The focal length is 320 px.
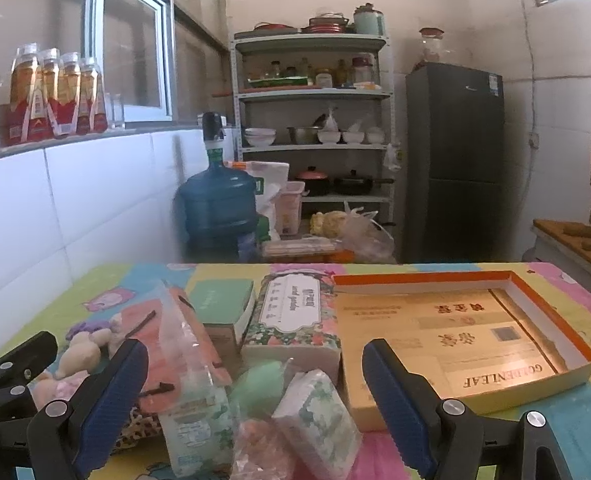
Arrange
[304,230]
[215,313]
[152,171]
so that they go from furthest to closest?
[304,230] > [152,171] > [215,313]

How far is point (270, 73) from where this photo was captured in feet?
6.640

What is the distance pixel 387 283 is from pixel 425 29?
218.7 cm

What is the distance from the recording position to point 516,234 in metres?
1.764

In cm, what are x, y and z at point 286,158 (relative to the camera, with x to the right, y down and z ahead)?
(-5.6, -57.8, 218.6)

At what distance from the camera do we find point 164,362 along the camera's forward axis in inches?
7.82

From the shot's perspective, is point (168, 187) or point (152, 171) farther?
point (168, 187)

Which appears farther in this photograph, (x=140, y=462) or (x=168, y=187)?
(x=168, y=187)

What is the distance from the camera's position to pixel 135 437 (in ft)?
0.575

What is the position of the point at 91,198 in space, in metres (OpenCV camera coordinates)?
(-0.418, -0.094, 0.553)

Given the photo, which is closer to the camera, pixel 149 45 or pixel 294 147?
pixel 149 45

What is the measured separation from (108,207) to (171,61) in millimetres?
805

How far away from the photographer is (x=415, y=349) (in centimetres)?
30.9

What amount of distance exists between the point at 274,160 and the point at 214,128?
1218 millimetres

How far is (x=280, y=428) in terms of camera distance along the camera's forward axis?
16.8cm

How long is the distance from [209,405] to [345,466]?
0.344 feet

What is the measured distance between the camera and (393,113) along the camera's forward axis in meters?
1.785

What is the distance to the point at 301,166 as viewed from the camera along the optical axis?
2.214 meters

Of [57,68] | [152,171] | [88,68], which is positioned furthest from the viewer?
[152,171]

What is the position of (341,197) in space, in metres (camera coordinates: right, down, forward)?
(0.298, -0.277, 2.021)

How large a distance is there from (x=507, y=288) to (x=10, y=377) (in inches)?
21.86

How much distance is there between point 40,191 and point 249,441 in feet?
1.663

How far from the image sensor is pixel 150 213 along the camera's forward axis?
0.819m
